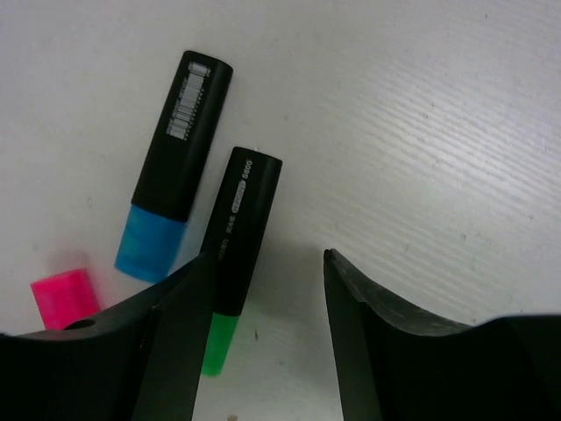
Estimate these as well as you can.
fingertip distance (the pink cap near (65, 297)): 10.1 centimeters
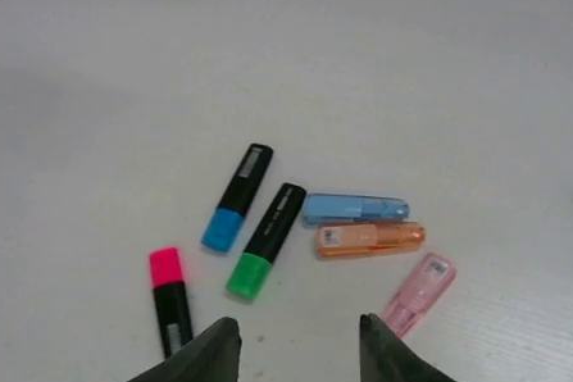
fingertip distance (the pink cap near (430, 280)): 24.0 centimeters
